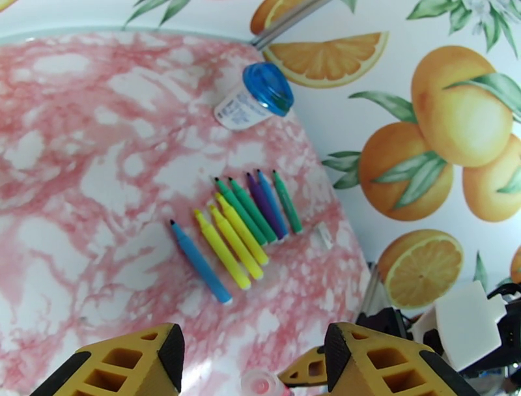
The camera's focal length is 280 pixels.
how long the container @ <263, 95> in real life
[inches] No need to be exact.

5 in.

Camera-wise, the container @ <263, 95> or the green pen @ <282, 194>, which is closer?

The container.

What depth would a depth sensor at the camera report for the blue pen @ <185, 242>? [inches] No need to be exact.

12 in.

